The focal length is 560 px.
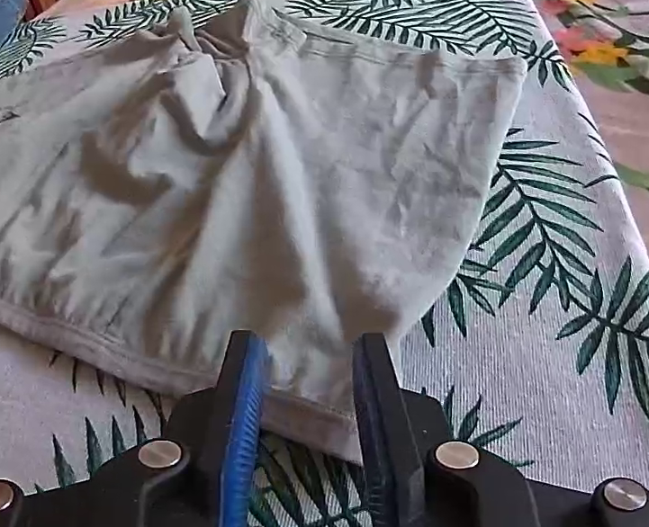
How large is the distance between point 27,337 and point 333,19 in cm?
30.7

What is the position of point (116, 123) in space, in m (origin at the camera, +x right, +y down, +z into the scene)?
(-0.117, -0.077, 0.290)

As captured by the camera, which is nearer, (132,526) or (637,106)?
(132,526)

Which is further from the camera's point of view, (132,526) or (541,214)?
(541,214)

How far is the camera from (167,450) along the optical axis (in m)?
0.08

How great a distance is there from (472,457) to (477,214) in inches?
6.38

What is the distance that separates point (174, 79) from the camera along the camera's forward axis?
0.936ft

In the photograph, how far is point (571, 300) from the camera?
19.5 centimetres

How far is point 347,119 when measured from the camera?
28.6cm

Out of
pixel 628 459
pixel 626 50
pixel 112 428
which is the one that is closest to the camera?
pixel 628 459

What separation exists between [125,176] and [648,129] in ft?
2.28

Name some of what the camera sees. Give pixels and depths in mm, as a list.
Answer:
- grey pants (221, 173): 244 mm
- bed (572, 361): 178 mm

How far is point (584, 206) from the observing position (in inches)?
8.88

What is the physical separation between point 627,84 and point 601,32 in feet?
0.59

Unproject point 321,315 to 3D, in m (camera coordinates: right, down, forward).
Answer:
(-0.001, 0.018, 0.188)

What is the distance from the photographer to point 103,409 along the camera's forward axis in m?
0.19

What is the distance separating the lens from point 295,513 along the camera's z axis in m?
0.16

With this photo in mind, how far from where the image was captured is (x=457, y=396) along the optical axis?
17.6 centimetres
